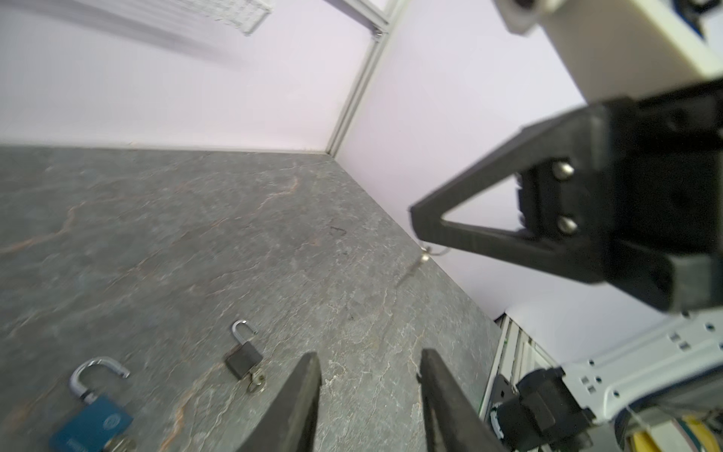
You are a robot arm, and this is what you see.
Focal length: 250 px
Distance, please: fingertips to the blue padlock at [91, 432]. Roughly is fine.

0.28 m

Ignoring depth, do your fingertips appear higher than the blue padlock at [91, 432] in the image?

yes

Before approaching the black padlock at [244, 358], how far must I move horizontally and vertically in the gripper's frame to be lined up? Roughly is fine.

0.14 m left, then 0.18 m down

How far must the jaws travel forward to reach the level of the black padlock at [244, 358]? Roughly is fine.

0.14 m

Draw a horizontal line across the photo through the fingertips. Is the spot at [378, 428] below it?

yes

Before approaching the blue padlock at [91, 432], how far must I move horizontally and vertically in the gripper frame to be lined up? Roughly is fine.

0.23 m left, then 0.15 m down

